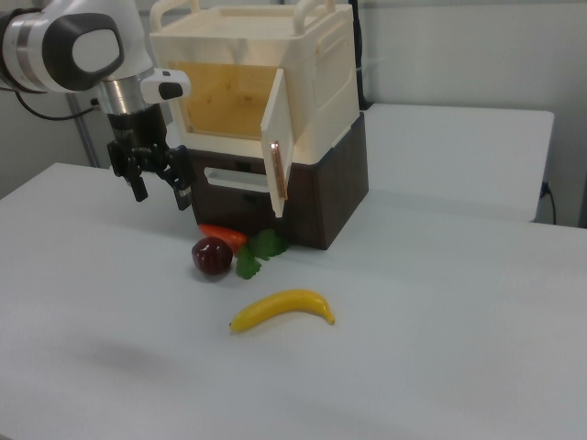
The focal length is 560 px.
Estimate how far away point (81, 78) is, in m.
0.67
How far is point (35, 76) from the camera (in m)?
0.67
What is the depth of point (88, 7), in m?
0.68
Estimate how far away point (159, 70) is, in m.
0.81
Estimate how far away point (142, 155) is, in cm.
84.1
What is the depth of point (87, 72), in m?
0.67
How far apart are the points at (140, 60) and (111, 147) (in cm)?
16.8
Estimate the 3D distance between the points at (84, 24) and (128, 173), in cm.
27.2
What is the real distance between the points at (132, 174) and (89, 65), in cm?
23.5
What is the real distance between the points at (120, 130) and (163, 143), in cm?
6.4
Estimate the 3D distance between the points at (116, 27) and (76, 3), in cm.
5.4
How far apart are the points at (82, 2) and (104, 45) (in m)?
0.06
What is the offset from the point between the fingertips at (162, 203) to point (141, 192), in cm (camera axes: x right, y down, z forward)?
-3.8, -1.7, 1.6
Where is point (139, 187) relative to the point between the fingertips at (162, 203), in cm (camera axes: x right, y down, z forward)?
-4.0, -2.6, 1.0
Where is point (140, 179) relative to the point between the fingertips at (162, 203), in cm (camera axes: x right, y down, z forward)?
-3.8, -3.9, 0.9
